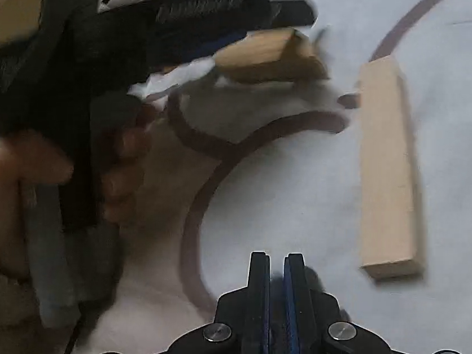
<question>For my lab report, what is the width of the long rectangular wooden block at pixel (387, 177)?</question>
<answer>2.1 centimetres wide.</answer>
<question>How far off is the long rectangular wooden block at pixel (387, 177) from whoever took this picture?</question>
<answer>Roughly 11.4 centimetres.</answer>
